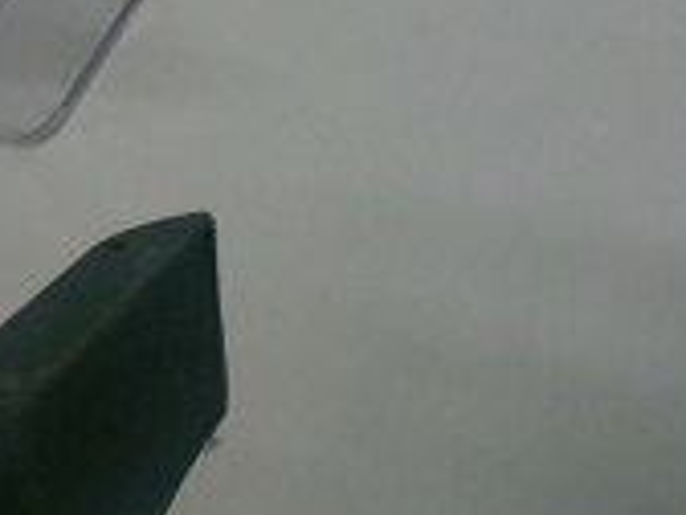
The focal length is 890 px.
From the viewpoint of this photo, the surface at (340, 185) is 196 millimeters away.
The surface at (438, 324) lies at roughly 173 millimeters from the camera.
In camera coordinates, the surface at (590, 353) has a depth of 162 millimeters.
